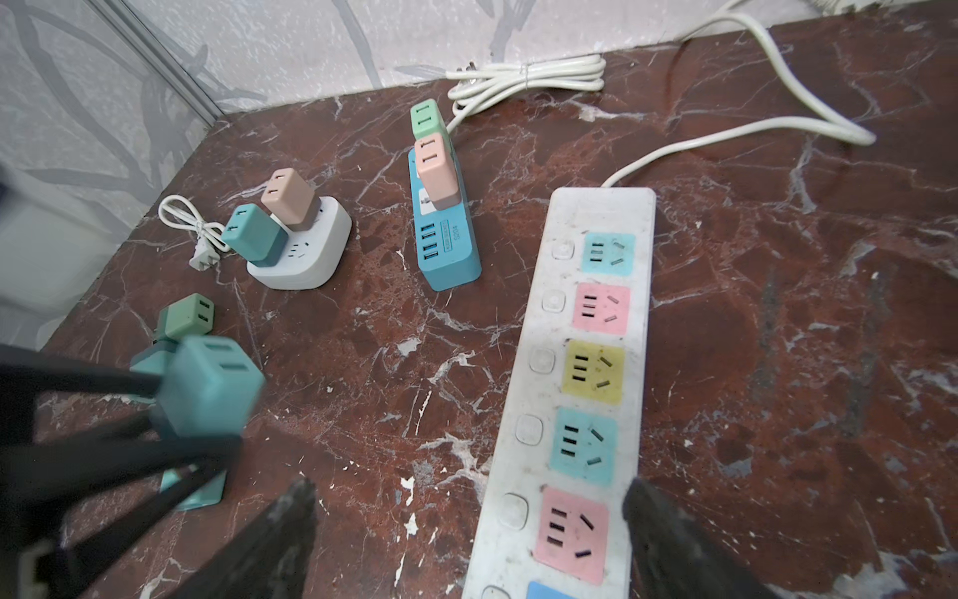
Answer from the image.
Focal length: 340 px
Query: Looking at the front of a transparency of this image, is the long white power strip @ (550, 550) on the left or right of the teal plug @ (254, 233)?
[A] left
[B] right
Result: B
Query: Suppose the picture is reflected across a vertical line. Would the long white power strip @ (550, 550) then sit to the right or left of the teal plug?
[A] right
[B] left
Result: B
Query: Of the long white power strip @ (550, 550) and the teal plug, is the long white power strip @ (550, 550) the one that isn't nearer the camera?
[A] no
[B] yes
Result: A
Query: If a scanner read this picture from top to bottom, which of the teal plug or the long white power strip @ (550, 550) would get scanned first?
[A] the long white power strip
[B] the teal plug
Result: B
